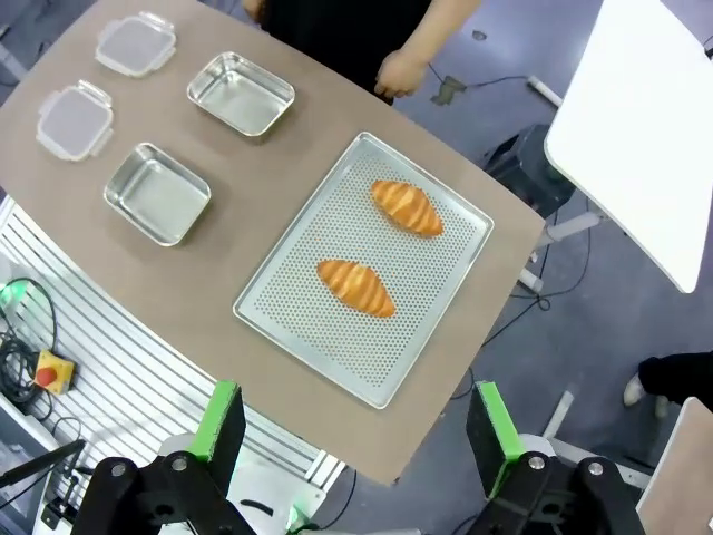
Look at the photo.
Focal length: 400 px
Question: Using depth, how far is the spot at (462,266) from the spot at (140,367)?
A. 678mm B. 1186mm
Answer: A

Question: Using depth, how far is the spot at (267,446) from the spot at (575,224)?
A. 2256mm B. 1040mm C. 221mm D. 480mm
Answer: B

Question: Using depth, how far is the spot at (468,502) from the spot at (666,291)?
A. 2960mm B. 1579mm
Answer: B

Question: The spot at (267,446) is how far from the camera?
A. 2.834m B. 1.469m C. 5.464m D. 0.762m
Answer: D

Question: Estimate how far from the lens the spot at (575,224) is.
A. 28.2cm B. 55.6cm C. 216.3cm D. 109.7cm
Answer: D

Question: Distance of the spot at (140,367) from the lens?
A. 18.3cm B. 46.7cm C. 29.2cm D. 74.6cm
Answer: D

